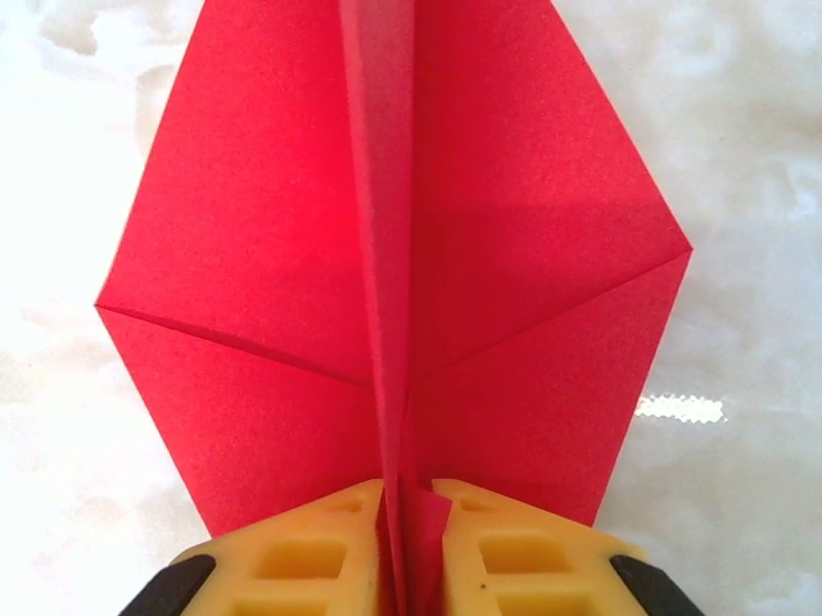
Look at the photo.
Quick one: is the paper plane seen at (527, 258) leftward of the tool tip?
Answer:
No
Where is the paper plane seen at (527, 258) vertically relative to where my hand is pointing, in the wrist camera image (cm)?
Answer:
Up: 4.0 centimeters
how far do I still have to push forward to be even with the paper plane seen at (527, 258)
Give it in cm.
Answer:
Approximately 2.2 centimeters
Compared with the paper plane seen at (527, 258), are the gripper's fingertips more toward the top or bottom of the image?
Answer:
Bottom
